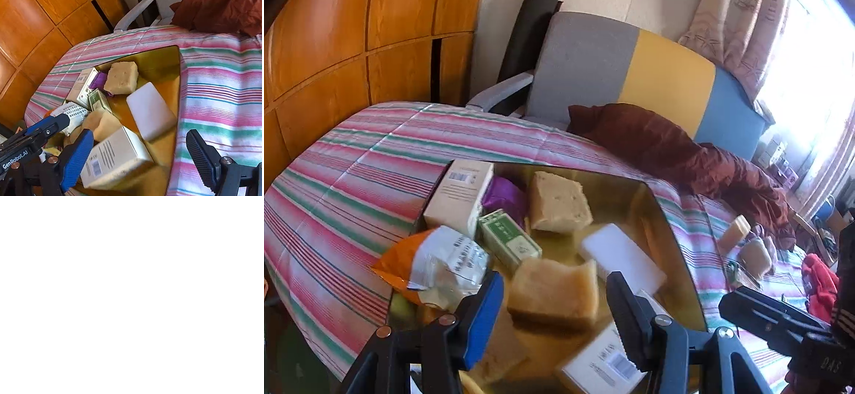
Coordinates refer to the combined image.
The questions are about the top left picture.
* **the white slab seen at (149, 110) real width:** 6 cm
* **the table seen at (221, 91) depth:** 21 cm
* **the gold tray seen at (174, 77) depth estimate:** 28 cm
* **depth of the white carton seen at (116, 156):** 16 cm
